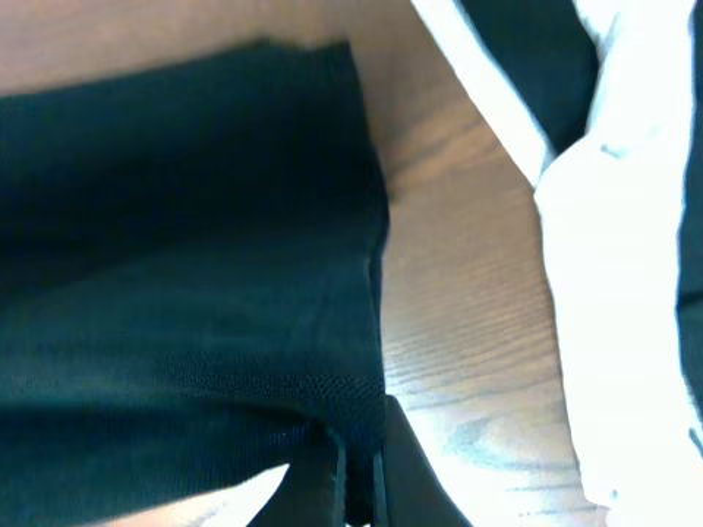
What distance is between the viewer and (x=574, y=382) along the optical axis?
30.8 centimetres

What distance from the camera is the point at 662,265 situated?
0.270 m

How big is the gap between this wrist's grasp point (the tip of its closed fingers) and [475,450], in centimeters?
28.7

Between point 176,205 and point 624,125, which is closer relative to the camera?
point 624,125

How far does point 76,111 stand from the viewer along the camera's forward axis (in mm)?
374

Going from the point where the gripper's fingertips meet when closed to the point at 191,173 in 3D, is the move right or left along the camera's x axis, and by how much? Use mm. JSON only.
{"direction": "left", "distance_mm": 122}

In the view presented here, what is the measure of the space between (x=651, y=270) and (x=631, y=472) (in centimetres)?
12.8

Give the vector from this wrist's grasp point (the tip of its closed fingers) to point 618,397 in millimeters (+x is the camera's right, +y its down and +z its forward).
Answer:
(163, 48, 194)

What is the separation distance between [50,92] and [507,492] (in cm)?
47.0

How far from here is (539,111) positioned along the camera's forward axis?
1.043ft

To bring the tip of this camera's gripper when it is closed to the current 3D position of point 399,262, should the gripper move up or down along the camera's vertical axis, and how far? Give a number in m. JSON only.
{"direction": "up", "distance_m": 0.035}

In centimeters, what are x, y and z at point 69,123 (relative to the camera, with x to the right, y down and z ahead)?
(-22.1, -11.0, 37.3)

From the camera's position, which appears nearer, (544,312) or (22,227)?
(544,312)

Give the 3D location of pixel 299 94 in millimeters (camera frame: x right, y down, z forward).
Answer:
(-38, -126, 352)

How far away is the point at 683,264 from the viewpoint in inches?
11.34

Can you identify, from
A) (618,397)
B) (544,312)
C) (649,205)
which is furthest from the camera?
(544,312)

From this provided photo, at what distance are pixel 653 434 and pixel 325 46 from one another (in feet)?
1.122

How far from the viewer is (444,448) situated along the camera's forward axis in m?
0.350

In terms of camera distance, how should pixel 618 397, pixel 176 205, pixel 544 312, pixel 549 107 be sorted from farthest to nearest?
pixel 176 205 > pixel 544 312 > pixel 549 107 > pixel 618 397

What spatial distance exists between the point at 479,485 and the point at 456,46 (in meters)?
0.318

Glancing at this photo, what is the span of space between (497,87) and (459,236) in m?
0.107

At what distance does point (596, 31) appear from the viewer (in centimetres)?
29.6

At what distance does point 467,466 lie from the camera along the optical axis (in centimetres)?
34.8

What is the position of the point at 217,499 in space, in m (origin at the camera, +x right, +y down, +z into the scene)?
(-0.105, 0.186, 0.375)

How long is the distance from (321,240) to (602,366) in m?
0.199

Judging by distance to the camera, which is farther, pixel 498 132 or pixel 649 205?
pixel 498 132

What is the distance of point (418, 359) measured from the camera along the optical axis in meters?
0.350
